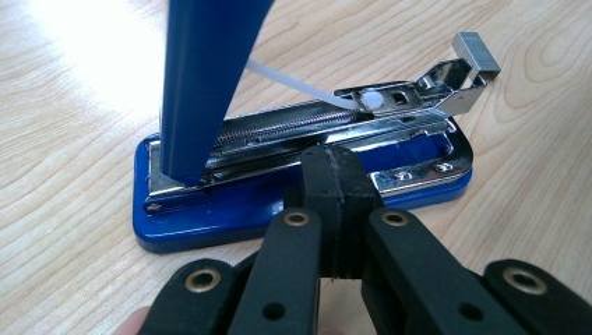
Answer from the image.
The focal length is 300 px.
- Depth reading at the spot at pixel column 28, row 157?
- 5.0 inches.
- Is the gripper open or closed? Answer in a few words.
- It looks closed.
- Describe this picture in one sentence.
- A blue stapler lies opened up on a light wood-grain surface, with a black gripper reaching in front of it from the bottom of the view.
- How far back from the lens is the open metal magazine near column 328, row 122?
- 4.2 inches.
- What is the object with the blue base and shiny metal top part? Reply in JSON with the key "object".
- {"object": "stapler"}
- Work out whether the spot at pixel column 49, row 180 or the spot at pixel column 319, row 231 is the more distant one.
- The spot at pixel column 49, row 180.
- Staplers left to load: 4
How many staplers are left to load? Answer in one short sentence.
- There are 4 staplers left to load.
